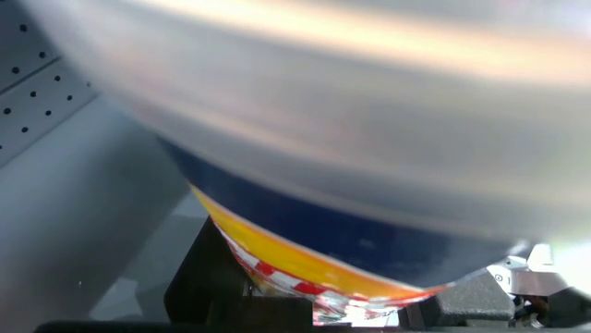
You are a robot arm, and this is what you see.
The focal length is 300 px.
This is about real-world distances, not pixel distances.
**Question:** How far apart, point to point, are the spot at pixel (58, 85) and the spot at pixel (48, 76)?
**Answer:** My estimate is 1.4cm.

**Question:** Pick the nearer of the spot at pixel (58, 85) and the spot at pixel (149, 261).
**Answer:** The spot at pixel (149, 261) is nearer the lens.

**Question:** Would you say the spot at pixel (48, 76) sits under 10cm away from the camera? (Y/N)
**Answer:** N.

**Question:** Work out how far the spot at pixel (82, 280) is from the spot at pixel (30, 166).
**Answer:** It's about 12.5cm.

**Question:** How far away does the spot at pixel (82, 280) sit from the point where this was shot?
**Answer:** Looks like 22.8cm.

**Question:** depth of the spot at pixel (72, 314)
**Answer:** The depth is 21.2cm.

